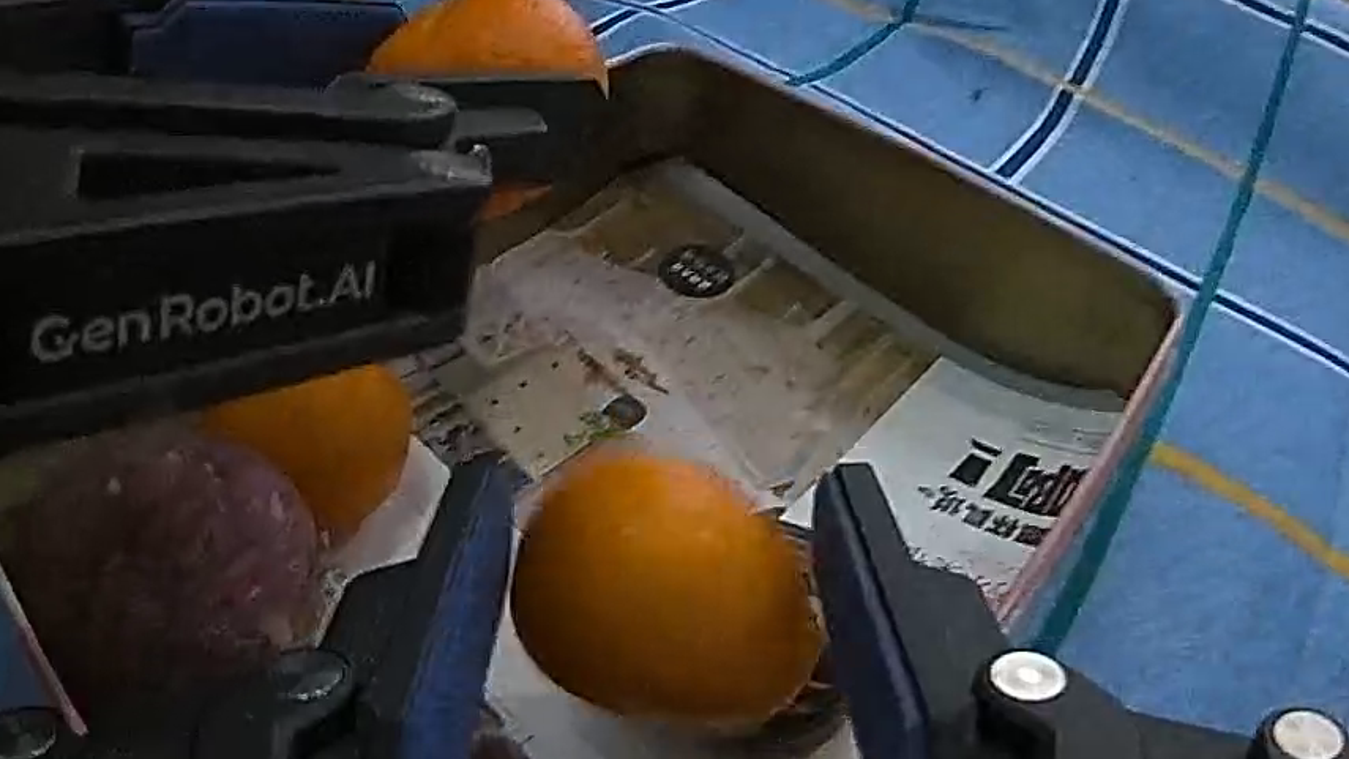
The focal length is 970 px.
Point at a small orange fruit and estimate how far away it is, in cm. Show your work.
Position in the image: (482, 24)
Endpoints: (401, 28), (593, 36)
Size in pixels = √((593 − 401)² + (36 − 28)²) = 192 px
True size ≈ 3.4 cm
Depth = focal length × true size / size in pixels = 970 × 3.4 / 192 = 17.2 cm
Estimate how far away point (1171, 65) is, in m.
0.335
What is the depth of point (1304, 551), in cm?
17.8
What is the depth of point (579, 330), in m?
0.224
